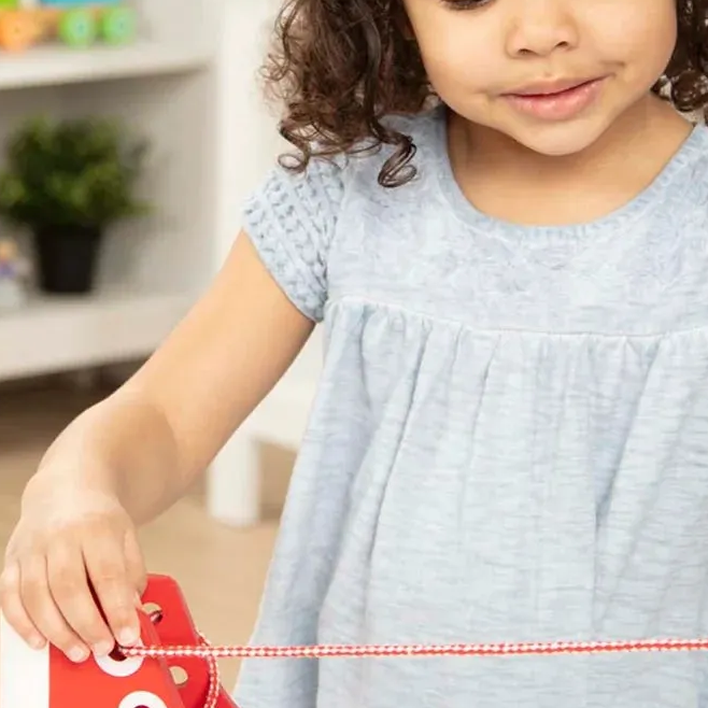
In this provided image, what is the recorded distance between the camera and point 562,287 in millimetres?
1272

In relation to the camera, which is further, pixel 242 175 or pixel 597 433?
pixel 242 175

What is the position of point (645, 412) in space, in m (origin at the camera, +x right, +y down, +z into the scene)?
(0.14, 0.03, 1.26)

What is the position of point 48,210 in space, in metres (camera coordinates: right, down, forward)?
(-0.44, -0.21, 3.63)

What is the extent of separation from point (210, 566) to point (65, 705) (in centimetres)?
204

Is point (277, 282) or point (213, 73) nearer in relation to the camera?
point (277, 282)

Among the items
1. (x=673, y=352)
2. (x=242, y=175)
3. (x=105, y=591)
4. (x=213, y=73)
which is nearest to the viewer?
(x=105, y=591)

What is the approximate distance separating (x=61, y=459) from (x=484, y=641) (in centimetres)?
26

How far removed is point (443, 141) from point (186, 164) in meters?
2.42

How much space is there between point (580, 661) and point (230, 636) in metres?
1.56

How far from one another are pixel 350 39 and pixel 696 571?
323 millimetres

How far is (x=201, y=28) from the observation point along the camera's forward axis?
3630 millimetres

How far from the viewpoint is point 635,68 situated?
1192 mm

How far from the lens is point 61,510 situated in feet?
3.51

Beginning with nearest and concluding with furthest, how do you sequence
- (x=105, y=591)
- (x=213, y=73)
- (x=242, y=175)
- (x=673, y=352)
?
(x=105, y=591)
(x=673, y=352)
(x=242, y=175)
(x=213, y=73)

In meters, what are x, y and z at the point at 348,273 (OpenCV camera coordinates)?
(0.00, -0.04, 1.30)

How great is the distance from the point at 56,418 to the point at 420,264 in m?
2.46

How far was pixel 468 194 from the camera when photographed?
51.9 inches

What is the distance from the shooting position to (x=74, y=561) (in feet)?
3.35

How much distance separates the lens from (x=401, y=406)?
1.29 metres

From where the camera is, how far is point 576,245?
1.27 metres

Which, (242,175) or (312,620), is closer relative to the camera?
(312,620)

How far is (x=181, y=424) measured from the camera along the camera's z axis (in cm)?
124
